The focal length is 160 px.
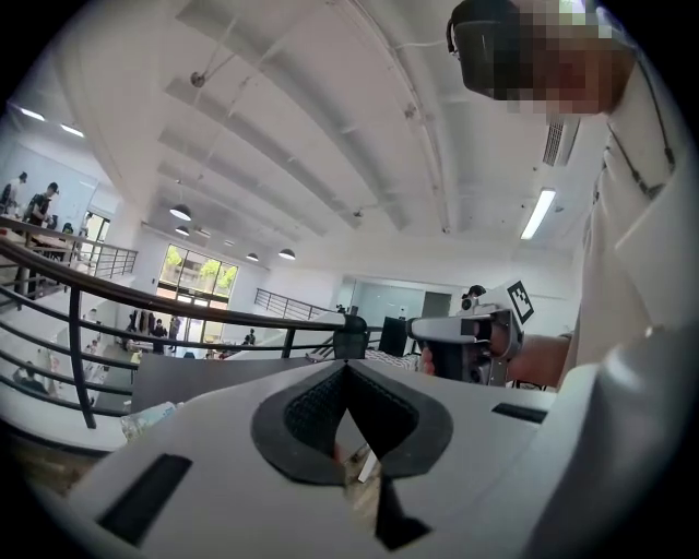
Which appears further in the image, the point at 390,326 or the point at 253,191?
the point at 253,191

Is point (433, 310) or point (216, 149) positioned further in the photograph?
point (433, 310)

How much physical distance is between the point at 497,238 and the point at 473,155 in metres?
2.04

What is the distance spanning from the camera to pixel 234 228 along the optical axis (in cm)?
550.2

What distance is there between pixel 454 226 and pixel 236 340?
783.0cm

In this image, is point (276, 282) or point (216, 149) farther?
point (276, 282)

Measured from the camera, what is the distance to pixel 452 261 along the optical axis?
10.750 feet

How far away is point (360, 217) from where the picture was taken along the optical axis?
434.0 cm

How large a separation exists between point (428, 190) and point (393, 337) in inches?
106.96

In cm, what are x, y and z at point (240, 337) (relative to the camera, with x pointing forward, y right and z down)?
(534.4, -391.5, 216.0)

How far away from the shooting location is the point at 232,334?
551.9 centimetres

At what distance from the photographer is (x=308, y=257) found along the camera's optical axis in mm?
5891

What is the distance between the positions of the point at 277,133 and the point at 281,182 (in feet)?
4.36

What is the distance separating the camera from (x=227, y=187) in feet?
11.88

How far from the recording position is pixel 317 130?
2095mm

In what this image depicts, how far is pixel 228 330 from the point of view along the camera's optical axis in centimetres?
563.3

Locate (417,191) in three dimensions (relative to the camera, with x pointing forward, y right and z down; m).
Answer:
(2.831, 1.391, -1.723)

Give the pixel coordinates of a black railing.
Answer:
[164,307]
